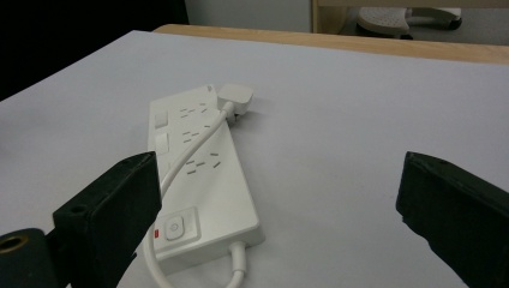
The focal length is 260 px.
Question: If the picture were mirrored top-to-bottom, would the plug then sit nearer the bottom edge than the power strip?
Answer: yes

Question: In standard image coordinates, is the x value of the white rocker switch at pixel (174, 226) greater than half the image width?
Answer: no

